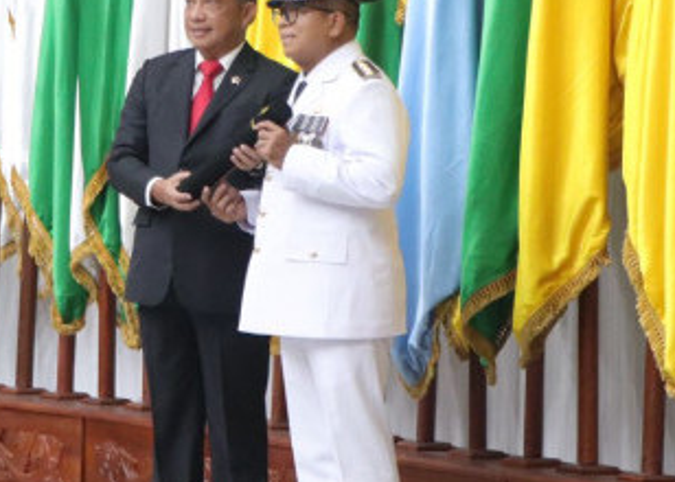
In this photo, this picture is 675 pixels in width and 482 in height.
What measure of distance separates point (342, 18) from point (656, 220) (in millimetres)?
792

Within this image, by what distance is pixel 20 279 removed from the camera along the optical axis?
466 inches

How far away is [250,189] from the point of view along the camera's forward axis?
8.79 m

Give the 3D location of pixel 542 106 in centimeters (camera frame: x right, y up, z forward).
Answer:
(45, 30, 895)

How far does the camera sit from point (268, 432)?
982 centimetres

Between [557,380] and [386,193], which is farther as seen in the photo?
[557,380]

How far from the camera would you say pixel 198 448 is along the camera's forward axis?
9.10 m

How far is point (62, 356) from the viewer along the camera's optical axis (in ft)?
38.1

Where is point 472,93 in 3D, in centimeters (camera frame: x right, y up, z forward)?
(31, 34, 940)

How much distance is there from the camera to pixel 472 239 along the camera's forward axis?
9165 millimetres

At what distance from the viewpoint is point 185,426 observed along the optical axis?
29.8ft

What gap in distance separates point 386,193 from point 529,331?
1.01 meters

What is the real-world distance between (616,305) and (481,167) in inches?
19.4

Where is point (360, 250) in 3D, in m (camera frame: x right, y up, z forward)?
(0.05, -0.02, 8.28)

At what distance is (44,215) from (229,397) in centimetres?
271

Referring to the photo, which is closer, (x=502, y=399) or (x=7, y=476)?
(x=502, y=399)

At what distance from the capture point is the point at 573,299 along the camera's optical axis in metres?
8.91

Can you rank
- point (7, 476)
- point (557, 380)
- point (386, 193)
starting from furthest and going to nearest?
point (7, 476), point (557, 380), point (386, 193)

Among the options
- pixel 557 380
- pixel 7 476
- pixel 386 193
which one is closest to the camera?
pixel 386 193

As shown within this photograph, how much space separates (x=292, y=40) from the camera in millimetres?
8523

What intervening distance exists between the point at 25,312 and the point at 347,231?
3739mm

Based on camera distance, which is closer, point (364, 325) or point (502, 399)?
point (364, 325)

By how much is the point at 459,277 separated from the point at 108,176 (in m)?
1.20
